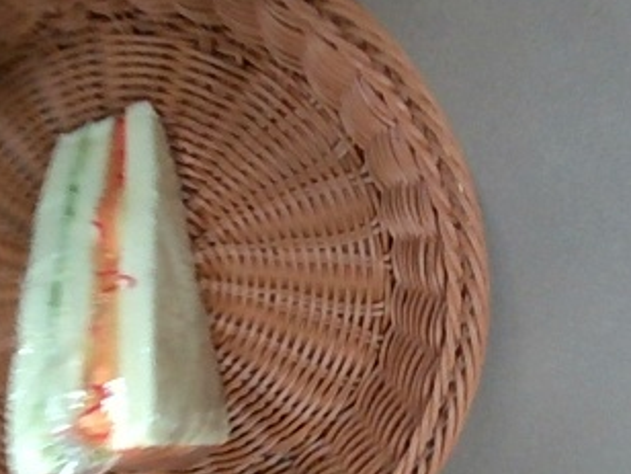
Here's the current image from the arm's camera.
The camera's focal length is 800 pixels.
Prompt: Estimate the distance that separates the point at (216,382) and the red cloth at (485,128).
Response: red cloth not found

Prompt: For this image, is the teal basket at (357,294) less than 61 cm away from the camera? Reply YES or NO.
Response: can't see any teal basket

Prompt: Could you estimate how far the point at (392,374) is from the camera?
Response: approx. 33.2 cm

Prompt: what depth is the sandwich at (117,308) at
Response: approx. 26.5 cm

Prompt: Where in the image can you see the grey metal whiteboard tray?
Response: grey metal whiteboard tray not found

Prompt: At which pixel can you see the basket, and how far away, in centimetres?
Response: (433,195), 27.9 cm

